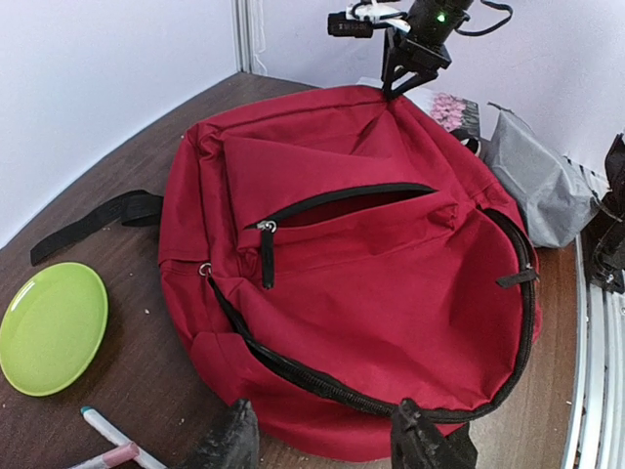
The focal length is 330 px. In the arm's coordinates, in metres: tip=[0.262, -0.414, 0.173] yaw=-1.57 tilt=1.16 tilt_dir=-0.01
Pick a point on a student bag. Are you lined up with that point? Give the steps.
Student bag: pixel (361, 283)
Spot straight below the gripper: (317, 453)
Offset right in the picture ≈ 0.038 m
Offset up in the picture ≈ 0.149 m
Picture right, in the arm's axes = (cos(yaw), sin(yaw)) = (cos(-1.57), sin(-1.57)) = (0.001, -1.000)
Picture up, in the arm's axes = (-sin(yaw), cos(yaw)) = (1.000, 0.001)
Move = offset right * picture right + offset up * picture up = 0.038 * (0.001, -1.000) + 0.149 * (1.000, 0.001) = (0.149, -0.038) m
Goal = tip + move = (0.262, -0.414) + (0.149, -0.038) = (0.411, -0.452) m
Length of the move = sqrt(0.149^2 + (-0.038)^2) = 0.154 m
Lined up (within 0.02 m)? 0.154 >= 0.02, so no
